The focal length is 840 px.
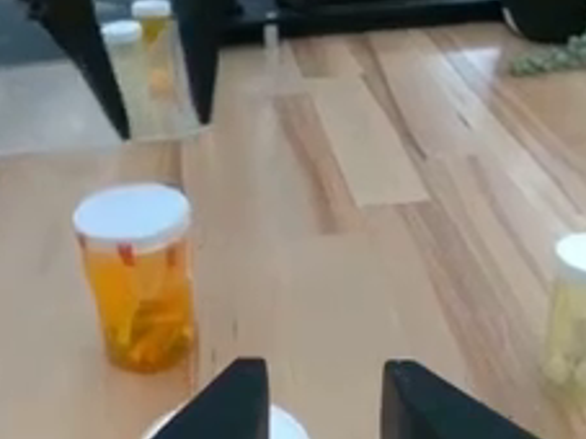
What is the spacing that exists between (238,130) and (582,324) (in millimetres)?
308

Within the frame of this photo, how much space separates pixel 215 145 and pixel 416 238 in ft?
0.542

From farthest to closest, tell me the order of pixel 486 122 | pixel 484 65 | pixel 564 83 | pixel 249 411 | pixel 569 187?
pixel 484 65 > pixel 564 83 > pixel 486 122 > pixel 569 187 > pixel 249 411

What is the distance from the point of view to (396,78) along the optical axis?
62.8cm

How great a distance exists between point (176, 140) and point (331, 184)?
0.121 metres

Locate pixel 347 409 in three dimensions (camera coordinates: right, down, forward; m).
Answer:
(0.021, 0.073, 0.319)

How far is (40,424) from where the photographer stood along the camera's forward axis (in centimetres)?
31.6

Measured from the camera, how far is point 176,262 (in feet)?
1.054

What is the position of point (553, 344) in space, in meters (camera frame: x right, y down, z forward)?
(0.097, 0.047, 0.316)

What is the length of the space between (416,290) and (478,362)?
0.183ft

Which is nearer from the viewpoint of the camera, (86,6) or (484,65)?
(86,6)

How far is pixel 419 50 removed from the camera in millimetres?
684

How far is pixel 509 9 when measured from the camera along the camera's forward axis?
690 mm

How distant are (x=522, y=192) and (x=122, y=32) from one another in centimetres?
26.8

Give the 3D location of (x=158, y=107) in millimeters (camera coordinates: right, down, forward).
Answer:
(-87, -72, 540)

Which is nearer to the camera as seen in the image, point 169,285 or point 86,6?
point 169,285

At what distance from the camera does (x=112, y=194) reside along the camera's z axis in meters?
0.335

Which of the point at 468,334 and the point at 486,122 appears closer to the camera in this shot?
the point at 468,334

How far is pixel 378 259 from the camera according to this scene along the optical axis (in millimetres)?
411

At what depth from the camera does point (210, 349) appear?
35.4 centimetres

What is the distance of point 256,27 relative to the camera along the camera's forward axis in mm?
712

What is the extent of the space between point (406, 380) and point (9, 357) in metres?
0.290

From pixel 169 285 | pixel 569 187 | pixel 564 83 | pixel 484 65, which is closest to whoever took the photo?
pixel 169 285
